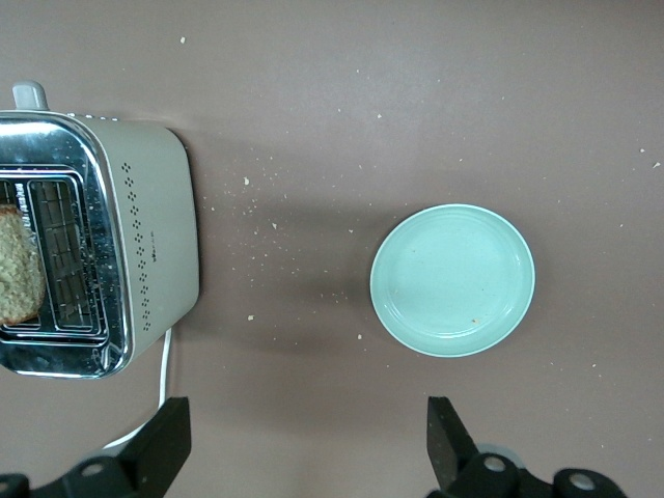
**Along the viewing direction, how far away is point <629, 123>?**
45.0 cm

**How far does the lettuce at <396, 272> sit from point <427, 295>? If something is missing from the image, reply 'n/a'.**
n/a

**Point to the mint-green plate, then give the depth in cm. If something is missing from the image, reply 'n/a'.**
<453, 279>, 50.9 cm

